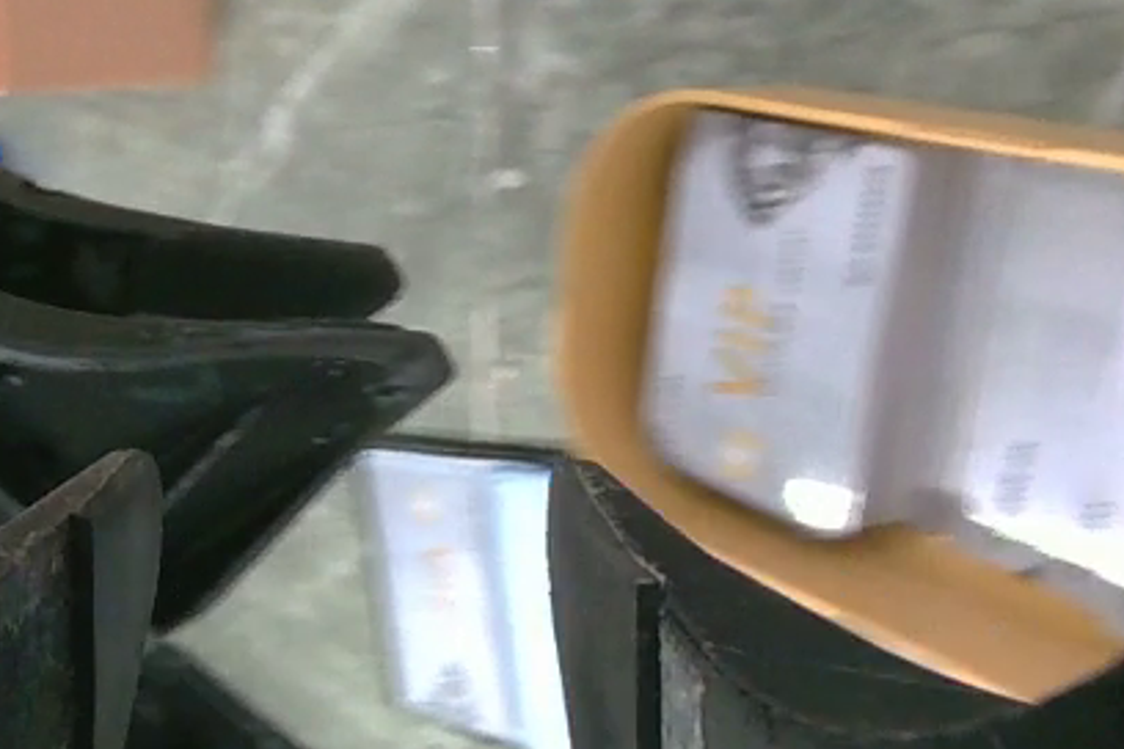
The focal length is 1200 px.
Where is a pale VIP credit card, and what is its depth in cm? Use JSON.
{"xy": [778, 279], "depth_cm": 25.7}
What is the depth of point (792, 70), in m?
0.276
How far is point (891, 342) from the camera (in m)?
0.239
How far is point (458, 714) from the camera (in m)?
0.407
